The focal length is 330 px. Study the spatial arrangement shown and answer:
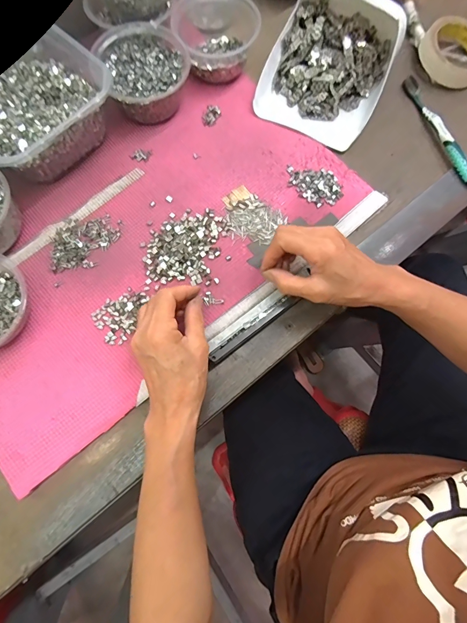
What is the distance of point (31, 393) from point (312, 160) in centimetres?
43.6

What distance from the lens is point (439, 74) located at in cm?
48.1

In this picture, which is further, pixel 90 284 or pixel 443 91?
pixel 443 91

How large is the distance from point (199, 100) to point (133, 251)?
0.780 feet

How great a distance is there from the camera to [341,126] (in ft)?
1.501

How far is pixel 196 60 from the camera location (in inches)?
17.51

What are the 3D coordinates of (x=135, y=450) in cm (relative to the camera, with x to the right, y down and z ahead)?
(-10.3, 14.6, 34.9)

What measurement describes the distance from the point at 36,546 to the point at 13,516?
37mm

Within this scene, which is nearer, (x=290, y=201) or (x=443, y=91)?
(x=290, y=201)

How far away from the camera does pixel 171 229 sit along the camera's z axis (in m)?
0.402

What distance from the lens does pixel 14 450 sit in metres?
0.335

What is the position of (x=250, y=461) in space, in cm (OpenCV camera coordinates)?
(2.8, 24.7, 54.5)

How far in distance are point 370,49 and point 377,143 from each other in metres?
0.123

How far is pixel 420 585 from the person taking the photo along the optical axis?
8.98 inches

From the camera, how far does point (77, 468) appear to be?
1.123ft

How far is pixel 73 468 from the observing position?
0.341m

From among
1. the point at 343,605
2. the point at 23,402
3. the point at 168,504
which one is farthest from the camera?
the point at 23,402

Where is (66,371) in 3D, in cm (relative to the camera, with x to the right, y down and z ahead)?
(-18.2, 6.6, 36.0)

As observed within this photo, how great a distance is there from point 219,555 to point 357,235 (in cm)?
91.2

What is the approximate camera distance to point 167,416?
0.295 metres

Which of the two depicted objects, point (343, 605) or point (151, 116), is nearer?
point (343, 605)

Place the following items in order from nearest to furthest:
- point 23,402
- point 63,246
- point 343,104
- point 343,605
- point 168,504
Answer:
point 343,605, point 168,504, point 23,402, point 63,246, point 343,104

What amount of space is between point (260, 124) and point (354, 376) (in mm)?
842
